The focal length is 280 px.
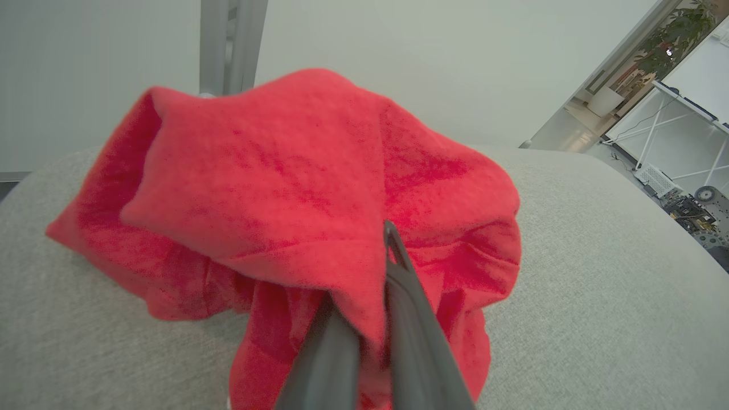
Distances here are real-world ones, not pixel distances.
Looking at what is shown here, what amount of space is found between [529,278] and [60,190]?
12.96 inches

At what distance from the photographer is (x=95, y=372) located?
0.105m

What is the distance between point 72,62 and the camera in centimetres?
33.0

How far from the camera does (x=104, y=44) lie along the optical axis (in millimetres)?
332

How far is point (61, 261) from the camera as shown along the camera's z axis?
0.129m

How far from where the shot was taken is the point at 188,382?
0.110 metres

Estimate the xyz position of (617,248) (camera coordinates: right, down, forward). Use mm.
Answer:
(307, 54, 329)

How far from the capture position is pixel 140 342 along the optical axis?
4.51 inches

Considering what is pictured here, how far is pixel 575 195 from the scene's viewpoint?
39.8 cm

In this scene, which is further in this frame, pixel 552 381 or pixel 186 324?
pixel 552 381

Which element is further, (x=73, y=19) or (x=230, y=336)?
(x=73, y=19)

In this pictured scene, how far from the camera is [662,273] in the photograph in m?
0.337

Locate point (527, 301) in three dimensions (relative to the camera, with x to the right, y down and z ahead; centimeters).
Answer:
(12.0, 7.2, 20.4)

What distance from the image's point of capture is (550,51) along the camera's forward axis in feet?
2.293

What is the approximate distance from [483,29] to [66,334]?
2.357ft

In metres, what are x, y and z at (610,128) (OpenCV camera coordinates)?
(2.535, -0.774, 2.788)

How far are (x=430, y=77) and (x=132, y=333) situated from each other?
2.096 feet

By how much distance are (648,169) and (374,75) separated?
308.2cm

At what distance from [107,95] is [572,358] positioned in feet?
1.953

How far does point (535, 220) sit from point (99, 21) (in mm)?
553

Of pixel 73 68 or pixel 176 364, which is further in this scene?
pixel 73 68

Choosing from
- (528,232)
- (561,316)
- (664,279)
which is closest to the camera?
(561,316)

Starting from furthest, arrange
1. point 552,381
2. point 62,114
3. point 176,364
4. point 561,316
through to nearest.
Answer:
1. point 62,114
2. point 561,316
3. point 552,381
4. point 176,364
